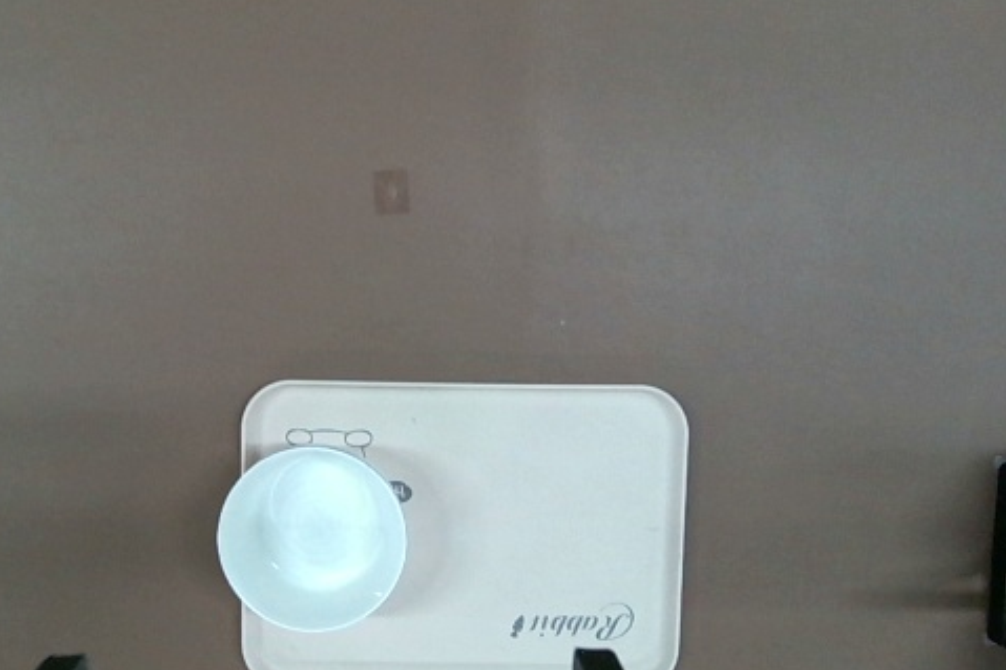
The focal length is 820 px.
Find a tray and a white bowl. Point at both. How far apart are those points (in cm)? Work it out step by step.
Tray: pixel (540, 492), depth ≈ 56.6 cm
White bowl: pixel (311, 538), depth ≈ 55.3 cm
Difference in the image plane ≈ 16.1 cm
Depth difference = 56.6 - 55.3 = 1.3 cm
Distance = sqrt(difference in the image plane^2 + depth difference^2) = sqrt(16.1^2 + 1.3^2) = 16.2 cm
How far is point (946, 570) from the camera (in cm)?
57.2
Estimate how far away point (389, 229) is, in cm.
55.5
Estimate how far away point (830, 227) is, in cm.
55.5
